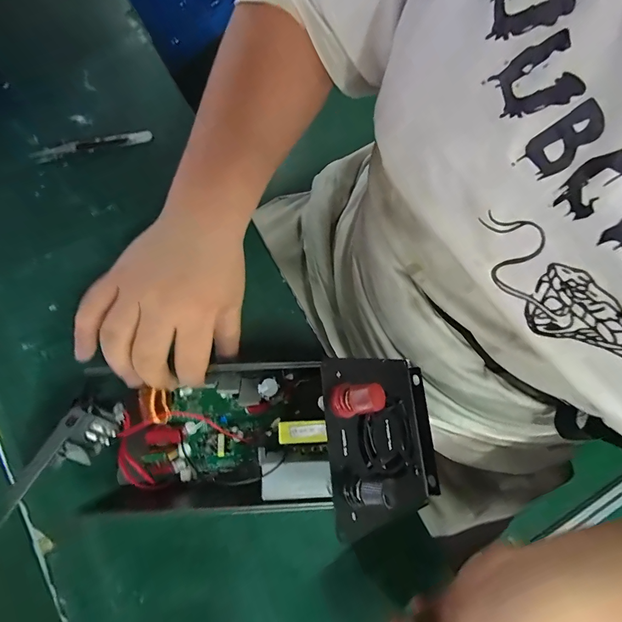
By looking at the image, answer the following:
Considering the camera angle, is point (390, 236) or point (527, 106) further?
point (390, 236)

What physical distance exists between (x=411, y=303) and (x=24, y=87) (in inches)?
18.44

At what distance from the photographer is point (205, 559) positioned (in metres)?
0.30

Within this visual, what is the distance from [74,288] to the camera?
1.119 ft

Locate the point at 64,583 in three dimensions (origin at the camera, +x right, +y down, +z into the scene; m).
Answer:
(-0.199, 0.220, 0.289)

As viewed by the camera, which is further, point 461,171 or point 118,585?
point 118,585

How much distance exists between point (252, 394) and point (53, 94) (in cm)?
42.0

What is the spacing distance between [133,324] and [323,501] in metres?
0.17

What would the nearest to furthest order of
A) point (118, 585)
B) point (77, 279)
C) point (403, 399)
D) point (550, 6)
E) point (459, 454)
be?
point (550, 6)
point (403, 399)
point (118, 585)
point (77, 279)
point (459, 454)

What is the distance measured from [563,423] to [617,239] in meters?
0.19

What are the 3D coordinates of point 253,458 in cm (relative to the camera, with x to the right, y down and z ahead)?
(-4.8, 12.3, 29.7)

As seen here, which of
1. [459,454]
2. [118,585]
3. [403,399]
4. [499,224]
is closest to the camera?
[499,224]

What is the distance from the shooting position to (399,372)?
0.26 meters

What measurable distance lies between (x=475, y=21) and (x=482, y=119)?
0.05 m

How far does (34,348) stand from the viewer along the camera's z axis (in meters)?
0.33

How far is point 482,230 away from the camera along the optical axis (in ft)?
0.73

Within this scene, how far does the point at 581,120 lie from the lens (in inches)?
6.35

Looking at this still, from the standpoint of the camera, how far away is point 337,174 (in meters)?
0.45

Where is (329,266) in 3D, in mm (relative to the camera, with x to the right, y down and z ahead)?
(23, -55, 437)

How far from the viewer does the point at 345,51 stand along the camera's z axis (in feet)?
0.91

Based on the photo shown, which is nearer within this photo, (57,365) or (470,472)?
(57,365)

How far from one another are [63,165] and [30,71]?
137 mm

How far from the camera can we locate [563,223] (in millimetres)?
183
